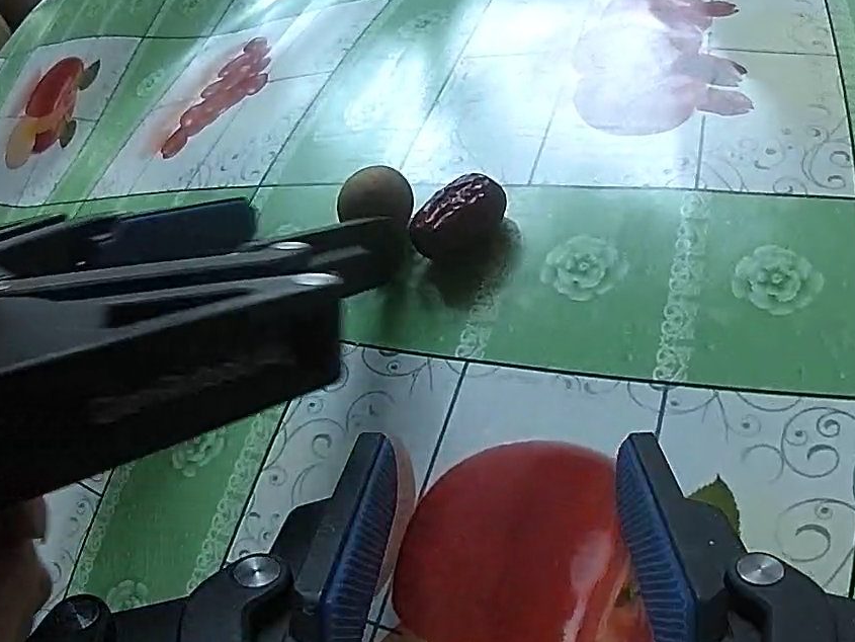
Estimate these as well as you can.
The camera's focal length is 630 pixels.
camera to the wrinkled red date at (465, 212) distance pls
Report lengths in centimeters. 16.8
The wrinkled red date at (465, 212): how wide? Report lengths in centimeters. 1.8
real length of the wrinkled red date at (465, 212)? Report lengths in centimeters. 2.9
